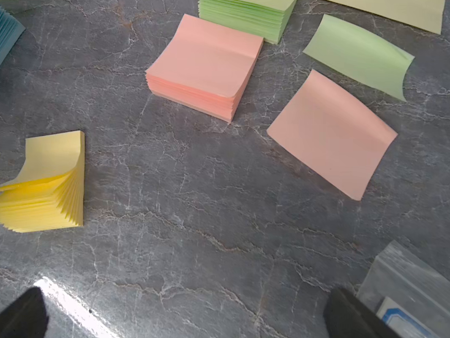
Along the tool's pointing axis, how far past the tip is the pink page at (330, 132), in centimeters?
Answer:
13.8 centimeters
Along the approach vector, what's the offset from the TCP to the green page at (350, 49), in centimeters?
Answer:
18.5 centimeters
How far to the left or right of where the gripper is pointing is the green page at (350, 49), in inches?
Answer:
right: 5.4 inches
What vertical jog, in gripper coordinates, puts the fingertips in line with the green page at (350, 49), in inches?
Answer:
up: 1.8 inches
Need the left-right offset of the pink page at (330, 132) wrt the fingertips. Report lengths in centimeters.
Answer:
right: 11.1 centimeters
